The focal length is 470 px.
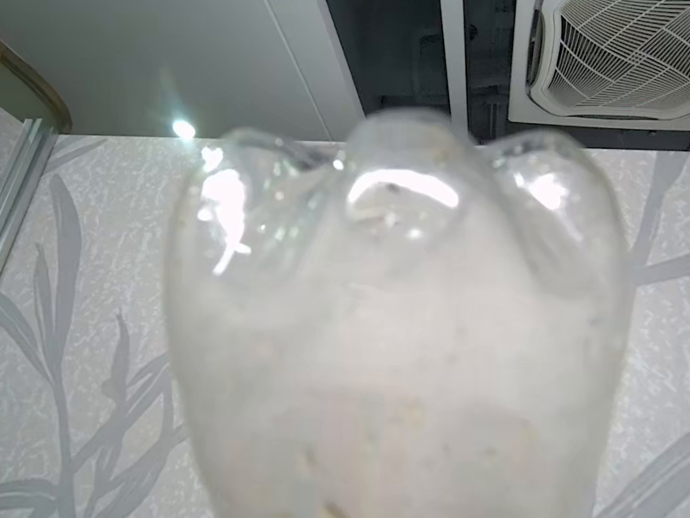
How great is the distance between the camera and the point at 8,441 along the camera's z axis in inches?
24.65

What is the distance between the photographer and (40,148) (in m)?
0.781

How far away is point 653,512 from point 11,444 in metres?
0.728

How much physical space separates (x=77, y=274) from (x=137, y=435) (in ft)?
0.775

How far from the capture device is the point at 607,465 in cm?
45.0

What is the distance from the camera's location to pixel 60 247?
713 millimetres

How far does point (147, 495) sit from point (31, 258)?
0.368 m

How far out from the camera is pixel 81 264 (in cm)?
69.3

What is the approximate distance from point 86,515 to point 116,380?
0.141 meters

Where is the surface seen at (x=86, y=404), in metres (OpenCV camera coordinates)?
(-0.315, 0.168, 0.618)

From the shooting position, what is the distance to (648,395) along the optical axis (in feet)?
1.506

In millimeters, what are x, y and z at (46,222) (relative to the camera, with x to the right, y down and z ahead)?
(-430, -49, 736)

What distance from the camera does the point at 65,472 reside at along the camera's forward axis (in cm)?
59.5

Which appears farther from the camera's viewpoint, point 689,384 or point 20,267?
point 20,267

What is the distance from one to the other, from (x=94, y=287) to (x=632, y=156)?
0.713m

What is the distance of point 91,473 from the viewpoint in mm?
587

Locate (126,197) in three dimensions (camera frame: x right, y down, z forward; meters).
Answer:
(-0.310, -0.083, 0.716)

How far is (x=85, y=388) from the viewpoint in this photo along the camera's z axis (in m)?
0.627

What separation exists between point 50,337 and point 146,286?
14.1 cm
